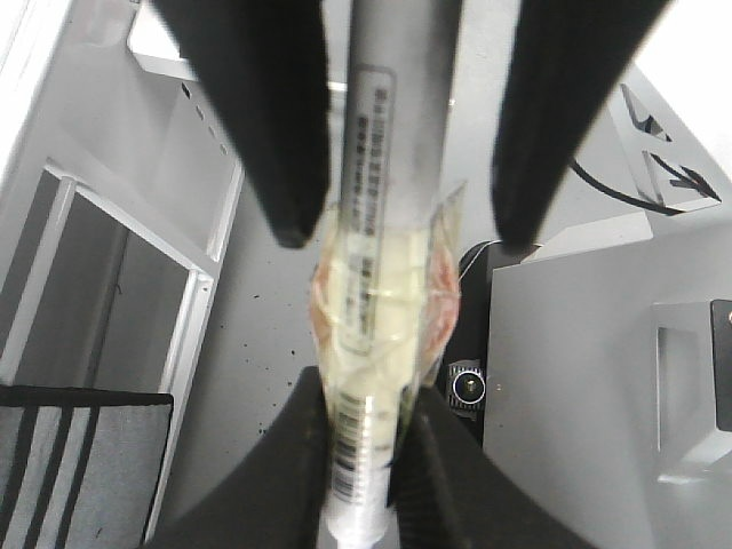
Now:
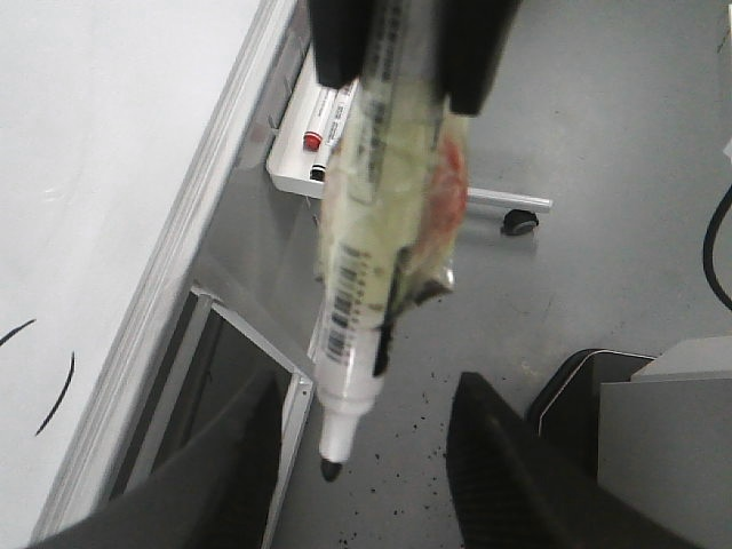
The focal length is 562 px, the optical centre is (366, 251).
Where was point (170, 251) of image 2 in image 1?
[1, 113]
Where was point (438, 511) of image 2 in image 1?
hidden
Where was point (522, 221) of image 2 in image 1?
hidden
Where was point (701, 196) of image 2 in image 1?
hidden
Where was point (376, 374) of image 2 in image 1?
moved
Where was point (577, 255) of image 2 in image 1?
[478, 154]
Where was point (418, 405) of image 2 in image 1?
hidden
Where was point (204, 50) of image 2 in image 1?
out of view
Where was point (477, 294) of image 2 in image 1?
hidden
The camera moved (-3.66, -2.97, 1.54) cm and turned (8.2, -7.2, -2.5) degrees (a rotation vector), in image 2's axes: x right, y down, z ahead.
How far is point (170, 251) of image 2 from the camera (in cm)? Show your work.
In image 1: (1, 113)
Lens distortion: small
With the camera's turn undone = (1, 113) rotated by (-8.2, 7.2, 2.5) degrees = (106, 190)
Parallax in x = 106 − 170 = -64 px
Pixels from centre = 106 − 366 = -260 px
Depth = (focal length × move right − pixels from centre × move ahead) ÷ parallax = (562 × (-3.66) − (-260) × 1.54) ÷ (-64) = (-2056.92 − (-400.4)) ÷ (-64) = -1656.52 ÷ (-64) = 25.9 cm
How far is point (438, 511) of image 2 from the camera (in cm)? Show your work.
In image 1: hidden, so can't triangulate
Depth by eye ≈ 95.0 cm
